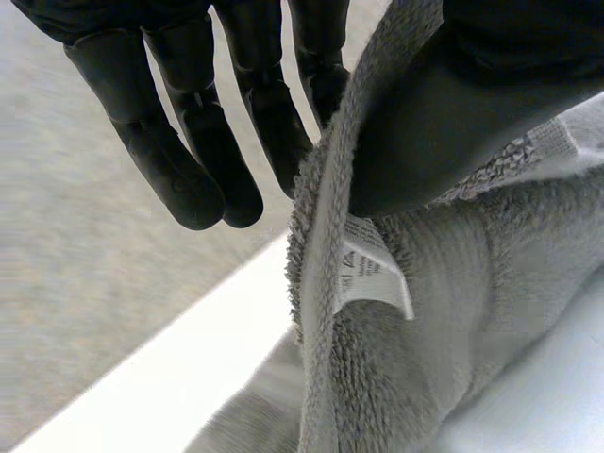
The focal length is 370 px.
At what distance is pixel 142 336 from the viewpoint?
61.6 cm

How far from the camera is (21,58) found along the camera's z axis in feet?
1.746

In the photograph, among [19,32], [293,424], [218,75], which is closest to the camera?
[293,424]

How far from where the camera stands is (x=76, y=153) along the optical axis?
569mm

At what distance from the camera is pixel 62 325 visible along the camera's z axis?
56.5 centimetres

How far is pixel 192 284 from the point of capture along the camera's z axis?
0.652 m

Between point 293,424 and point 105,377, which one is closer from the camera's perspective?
point 293,424

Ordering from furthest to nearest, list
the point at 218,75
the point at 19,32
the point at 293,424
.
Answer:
the point at 218,75 > the point at 19,32 > the point at 293,424

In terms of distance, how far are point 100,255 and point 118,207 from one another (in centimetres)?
8.2

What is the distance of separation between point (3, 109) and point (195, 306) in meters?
0.407

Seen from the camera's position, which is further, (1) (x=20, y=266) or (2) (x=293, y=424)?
(1) (x=20, y=266)

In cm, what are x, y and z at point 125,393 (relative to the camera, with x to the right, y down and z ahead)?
(-23.6, 21.7, 48.7)

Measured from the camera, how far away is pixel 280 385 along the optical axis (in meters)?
0.304

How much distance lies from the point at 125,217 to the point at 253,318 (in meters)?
0.295

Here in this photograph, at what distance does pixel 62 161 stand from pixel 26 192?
0.219 feet

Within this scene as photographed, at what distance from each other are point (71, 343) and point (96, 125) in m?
0.343

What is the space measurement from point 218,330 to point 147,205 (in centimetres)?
26.0

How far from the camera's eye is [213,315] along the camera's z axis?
0.552 meters

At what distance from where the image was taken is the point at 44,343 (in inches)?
21.86

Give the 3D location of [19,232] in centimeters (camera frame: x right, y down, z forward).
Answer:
(-41.6, 0.4, 53.9)

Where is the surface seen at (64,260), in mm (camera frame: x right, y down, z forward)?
(-366, 47, 565)

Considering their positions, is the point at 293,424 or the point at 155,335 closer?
the point at 293,424

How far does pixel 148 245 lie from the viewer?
0.619 metres
